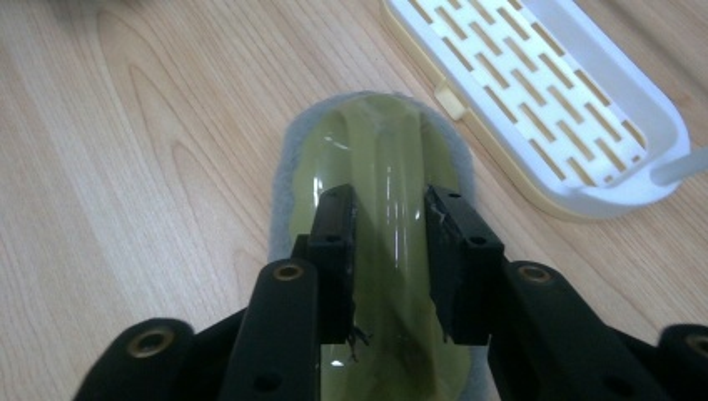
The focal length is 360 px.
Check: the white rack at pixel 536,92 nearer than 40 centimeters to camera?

Yes

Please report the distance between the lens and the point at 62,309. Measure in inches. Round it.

Approximately 6 inches

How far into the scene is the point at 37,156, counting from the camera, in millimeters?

Approximately 160 millimeters

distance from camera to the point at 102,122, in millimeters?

Approximately 166 millimeters

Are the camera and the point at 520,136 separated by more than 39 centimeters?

No

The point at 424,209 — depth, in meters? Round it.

Approximately 0.10 meters

